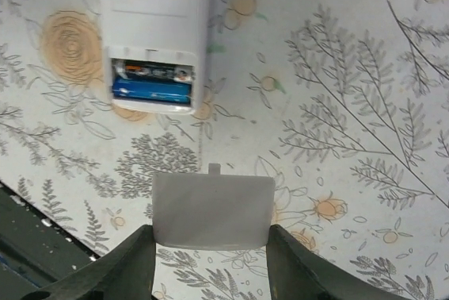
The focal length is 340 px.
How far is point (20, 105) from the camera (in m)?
0.214
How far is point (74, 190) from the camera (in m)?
0.240
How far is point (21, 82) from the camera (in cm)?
20.7
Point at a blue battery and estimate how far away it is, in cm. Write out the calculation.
Pixel: (129, 89)
Edges: (112, 87), (190, 94)
Size in pixels = sqrt((190 - 112)^2 + (94 - 87)^2) = 78 px
True size ≈ 4.4 cm
Depth = focal length * true size / size in pixels = 340 * 4.4 / 78 = 19.2 cm
